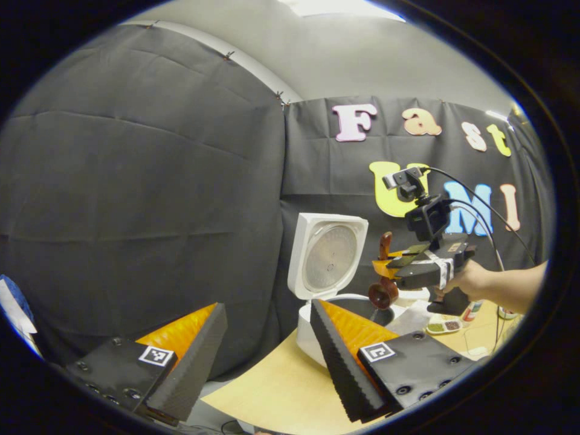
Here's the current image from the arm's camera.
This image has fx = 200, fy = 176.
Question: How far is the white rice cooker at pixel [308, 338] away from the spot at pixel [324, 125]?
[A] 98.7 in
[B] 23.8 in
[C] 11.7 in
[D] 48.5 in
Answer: [D]

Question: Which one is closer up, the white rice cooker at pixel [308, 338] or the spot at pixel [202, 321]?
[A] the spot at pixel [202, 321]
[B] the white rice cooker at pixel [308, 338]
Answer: [A]

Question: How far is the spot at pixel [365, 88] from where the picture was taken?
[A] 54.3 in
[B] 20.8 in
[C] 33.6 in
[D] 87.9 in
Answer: [D]

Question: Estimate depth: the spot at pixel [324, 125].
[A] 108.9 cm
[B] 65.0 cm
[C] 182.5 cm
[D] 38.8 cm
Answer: [A]

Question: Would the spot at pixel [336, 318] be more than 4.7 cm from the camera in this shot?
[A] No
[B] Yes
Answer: [B]

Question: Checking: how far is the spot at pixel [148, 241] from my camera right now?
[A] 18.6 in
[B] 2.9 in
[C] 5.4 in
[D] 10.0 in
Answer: [A]

